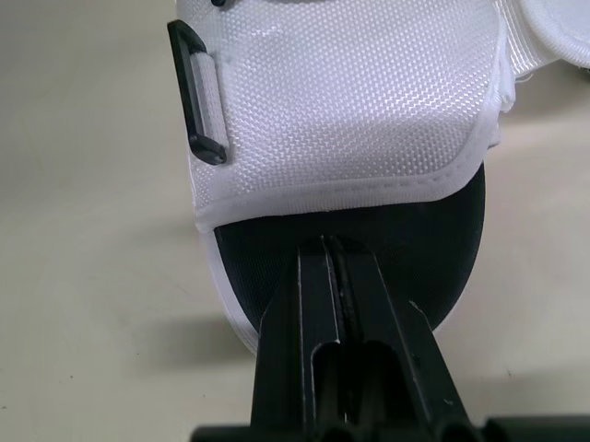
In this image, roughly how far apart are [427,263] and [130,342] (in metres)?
0.089

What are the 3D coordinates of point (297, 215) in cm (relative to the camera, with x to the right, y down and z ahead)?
(0.0, -0.2, 10.1)

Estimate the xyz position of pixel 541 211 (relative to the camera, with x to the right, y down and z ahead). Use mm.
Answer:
(89, -4, 129)

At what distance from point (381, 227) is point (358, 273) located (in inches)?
1.17

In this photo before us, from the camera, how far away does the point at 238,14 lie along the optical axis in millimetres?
97

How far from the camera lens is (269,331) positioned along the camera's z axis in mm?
64

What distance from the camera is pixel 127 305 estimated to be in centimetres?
10.8

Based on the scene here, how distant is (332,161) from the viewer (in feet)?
0.295

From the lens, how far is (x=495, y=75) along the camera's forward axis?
96mm

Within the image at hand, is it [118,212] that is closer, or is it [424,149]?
[424,149]

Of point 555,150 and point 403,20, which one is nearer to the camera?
point 403,20

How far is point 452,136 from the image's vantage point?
9.1 cm

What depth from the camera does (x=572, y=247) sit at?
126 mm

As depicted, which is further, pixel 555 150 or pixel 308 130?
pixel 555 150

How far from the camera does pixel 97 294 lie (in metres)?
0.109

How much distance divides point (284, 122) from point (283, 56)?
0.018 metres

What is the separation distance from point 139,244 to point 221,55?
0.062 meters

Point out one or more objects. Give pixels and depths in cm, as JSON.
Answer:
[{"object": "black sole", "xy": [443, 249], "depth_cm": 10.2}]
